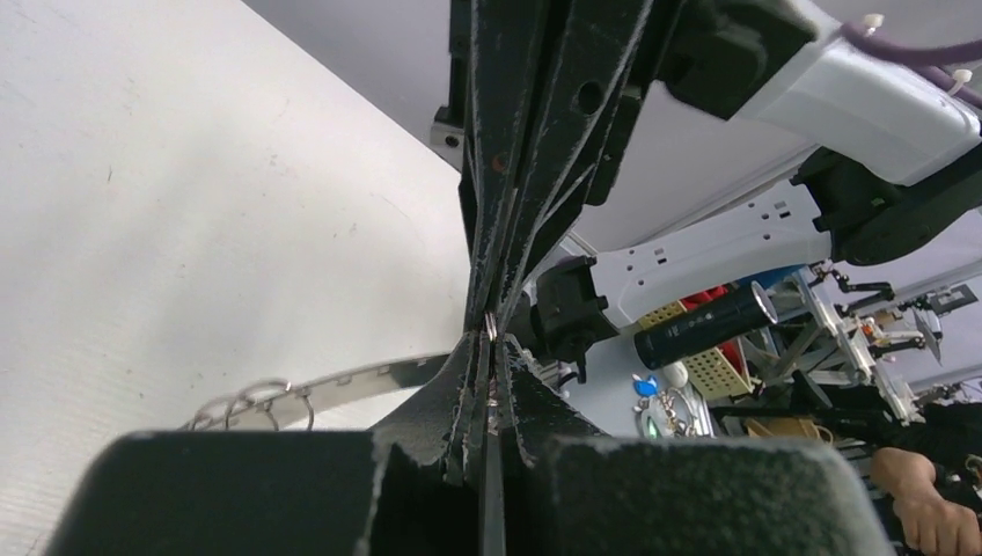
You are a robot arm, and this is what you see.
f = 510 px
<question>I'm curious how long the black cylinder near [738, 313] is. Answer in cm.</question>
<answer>20.9 centimeters</answer>
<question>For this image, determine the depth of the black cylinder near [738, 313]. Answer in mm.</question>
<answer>726 millimeters</answer>
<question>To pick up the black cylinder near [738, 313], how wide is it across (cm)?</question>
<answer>6.3 centimeters</answer>
